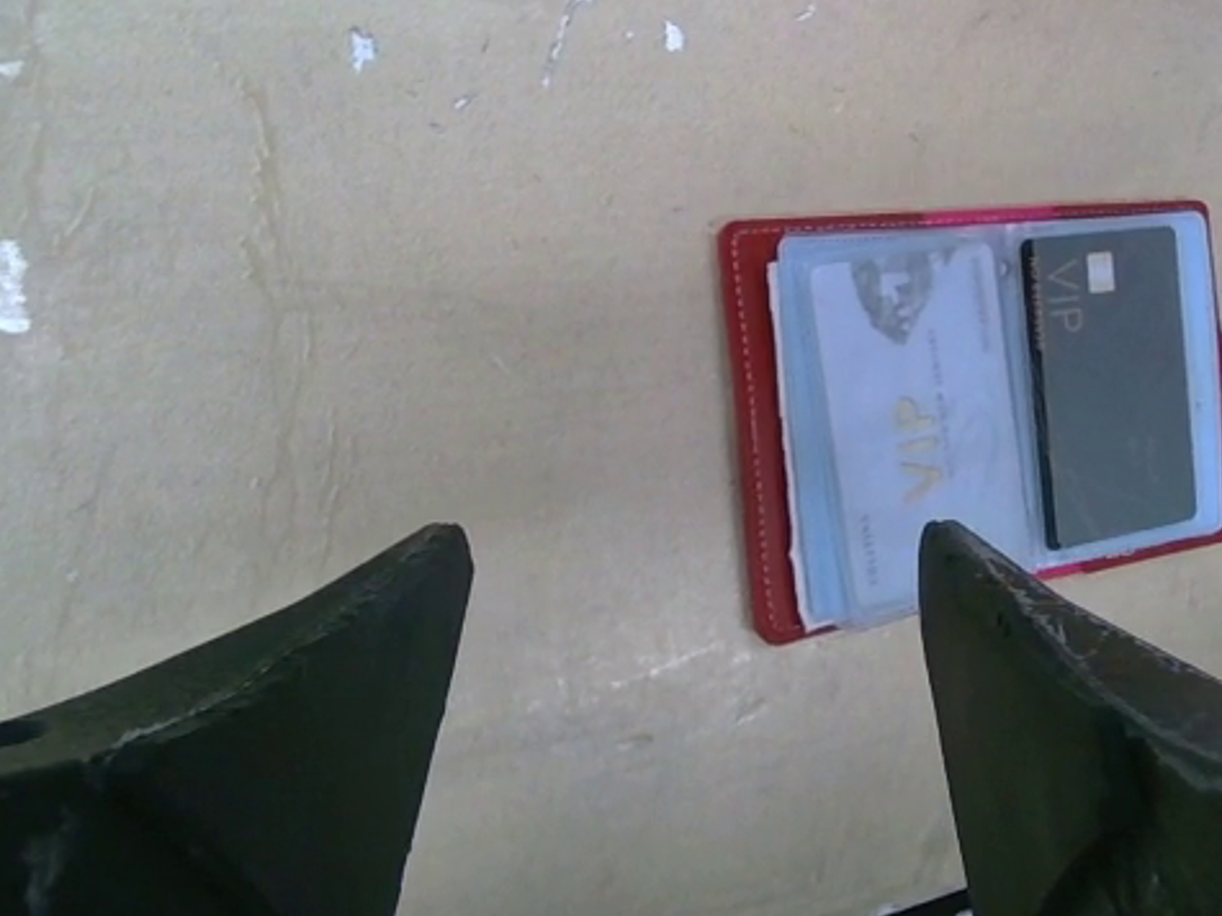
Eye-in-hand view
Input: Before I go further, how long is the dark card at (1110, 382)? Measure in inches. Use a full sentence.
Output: The length of the dark card at (1110, 382) is about 3.3in.
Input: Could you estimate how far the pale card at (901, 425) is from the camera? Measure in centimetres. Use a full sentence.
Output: The z-distance from the camera to the pale card at (901, 425) is 25.5cm.
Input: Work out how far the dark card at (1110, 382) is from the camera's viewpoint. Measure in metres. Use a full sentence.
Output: The dark card at (1110, 382) is at a depth of 0.280m.
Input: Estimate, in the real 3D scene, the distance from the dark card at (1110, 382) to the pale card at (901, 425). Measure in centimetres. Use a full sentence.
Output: The distance of the dark card at (1110, 382) from the pale card at (901, 425) is about 6.8cm.
